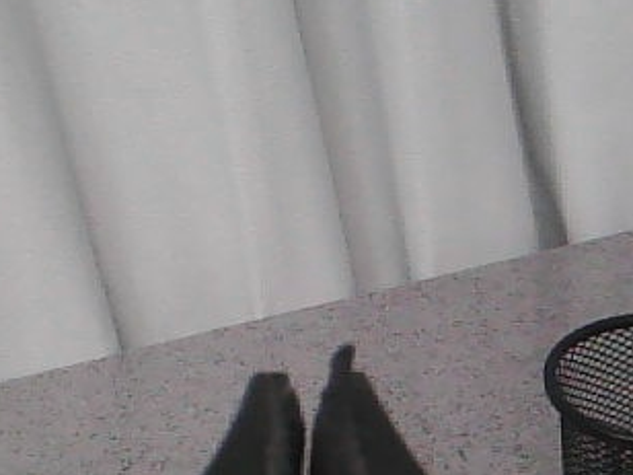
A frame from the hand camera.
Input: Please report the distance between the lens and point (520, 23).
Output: 673 millimetres.
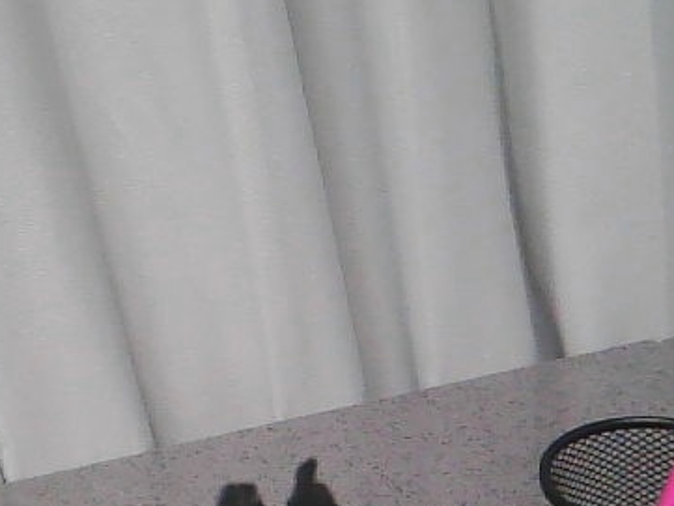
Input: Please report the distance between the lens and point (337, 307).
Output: 649 millimetres.
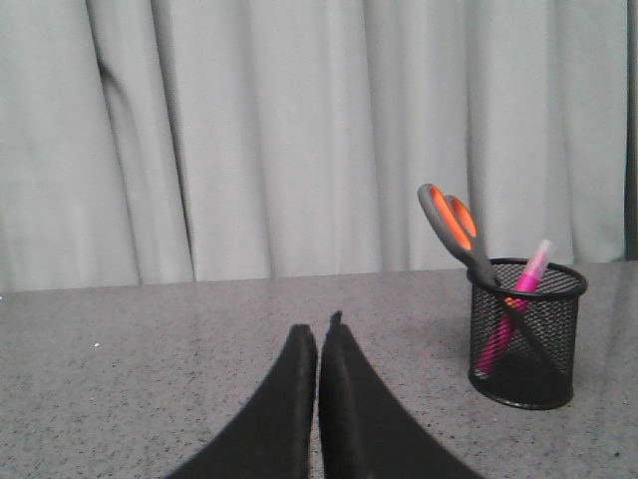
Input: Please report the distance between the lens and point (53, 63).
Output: 596 millimetres.
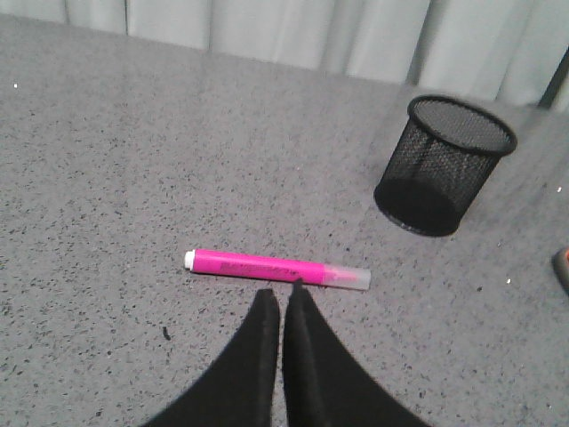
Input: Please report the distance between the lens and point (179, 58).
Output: 557 millimetres.
